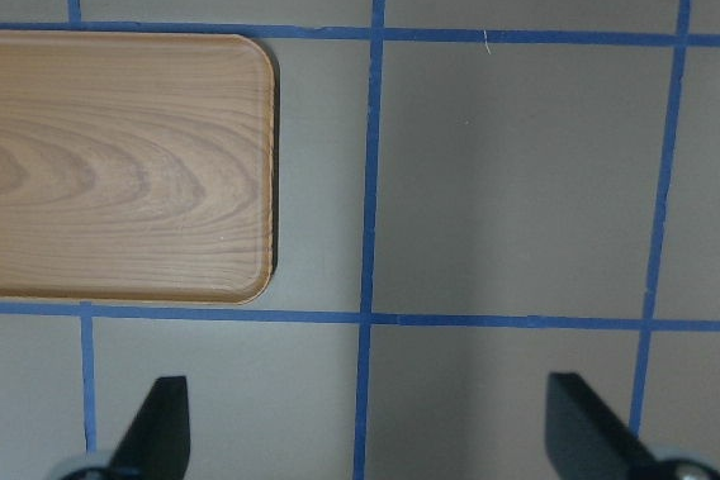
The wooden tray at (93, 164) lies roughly 389 mm from the fingertips.
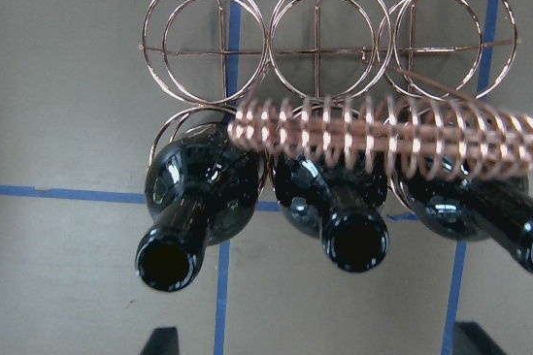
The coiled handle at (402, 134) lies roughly 77 mm from the fingertips.
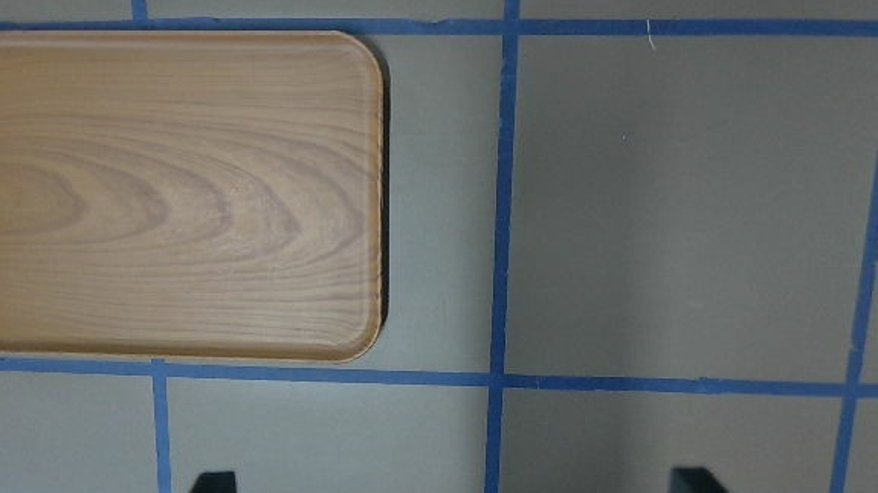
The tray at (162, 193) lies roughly 376 mm from the fingertips.
